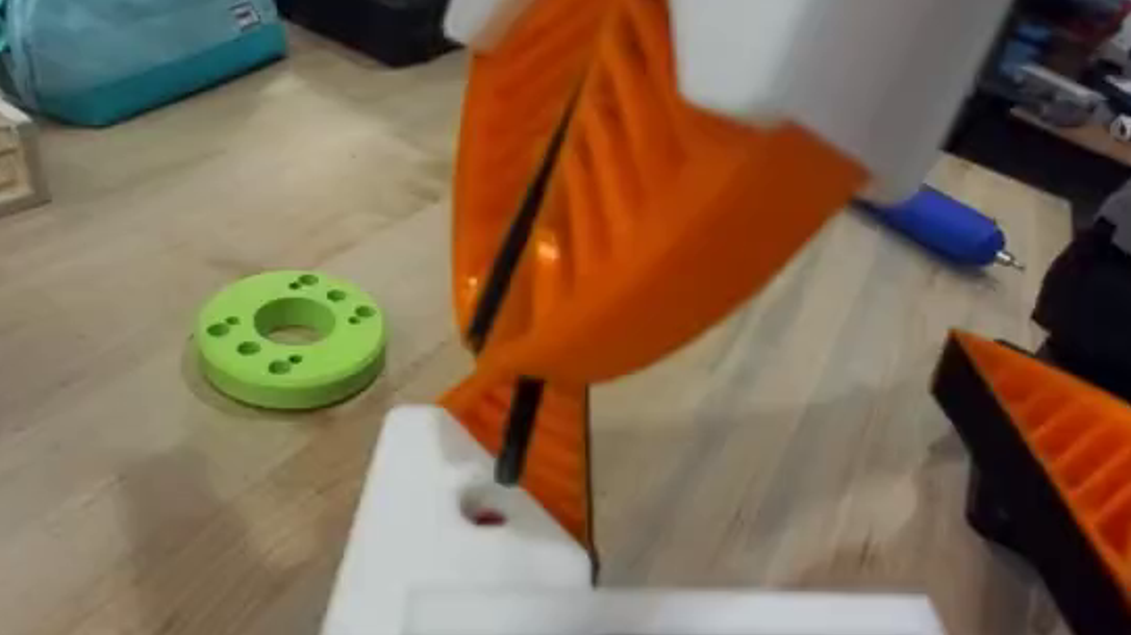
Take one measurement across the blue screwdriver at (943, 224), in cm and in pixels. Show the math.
Real size ≈ 4.7 cm
Endpoints: (929, 253), (955, 201)
Apparent size = √((955 − 929)² + (253 − 201)²) = 58 px
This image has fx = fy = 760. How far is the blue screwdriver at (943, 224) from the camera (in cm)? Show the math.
Distance = focal length × real size ÷ apparent size = 760 × 4.7 ÷ 58 = 61.6 cm
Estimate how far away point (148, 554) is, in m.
0.29
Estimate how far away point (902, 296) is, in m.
0.58
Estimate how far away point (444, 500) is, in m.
0.12
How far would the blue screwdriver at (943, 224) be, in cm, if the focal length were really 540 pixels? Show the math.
Distance = focal length × real size ÷ apparent size = 540 × 4.7 ÷ 58 = 43.8 cm
